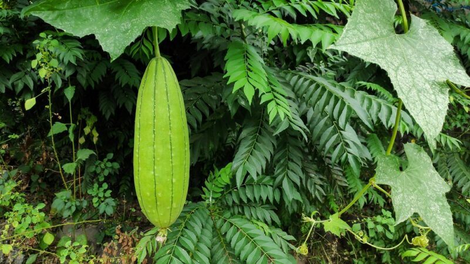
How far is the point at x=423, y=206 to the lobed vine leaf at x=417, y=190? roughly 2.8 centimetres
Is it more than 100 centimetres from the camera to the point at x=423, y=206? no
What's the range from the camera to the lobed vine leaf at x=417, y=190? roughly 56.7 centimetres
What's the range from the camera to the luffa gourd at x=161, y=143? roughly 59.3 centimetres
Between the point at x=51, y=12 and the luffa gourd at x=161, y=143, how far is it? roughly 24.7 centimetres
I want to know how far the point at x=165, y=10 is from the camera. roughly 51.1 centimetres
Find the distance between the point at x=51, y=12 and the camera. roughly 52.0 centimetres
